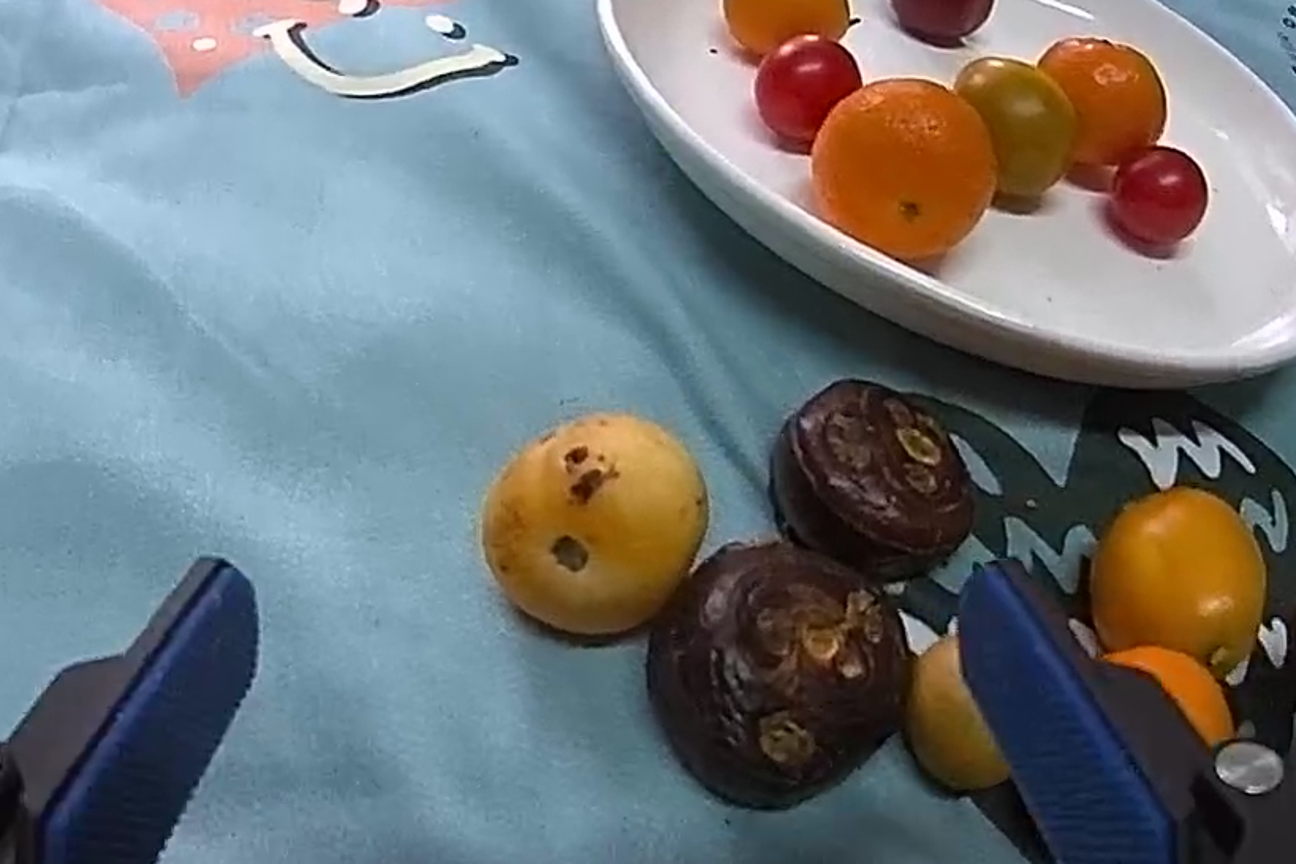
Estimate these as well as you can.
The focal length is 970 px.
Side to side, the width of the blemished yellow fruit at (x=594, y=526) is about 3.5 centimeters.
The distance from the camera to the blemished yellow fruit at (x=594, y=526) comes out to 15.2 centimeters.
